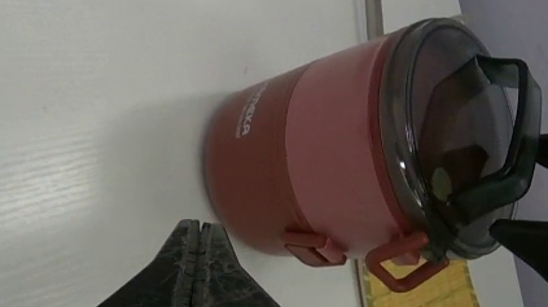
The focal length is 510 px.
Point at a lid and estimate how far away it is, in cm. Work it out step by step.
Pixel: (457, 167)
Endpoints: (459, 23), (459, 255)
Apparent size = 255 - 23 = 232 px
Actual size ≈ 13.7 cm
Depth = focal length · actual size / apparent size = 510 · 13.7 / 232 = 30.1 cm
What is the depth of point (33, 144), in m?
0.31
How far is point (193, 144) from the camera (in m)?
0.39
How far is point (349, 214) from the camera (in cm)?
28.8
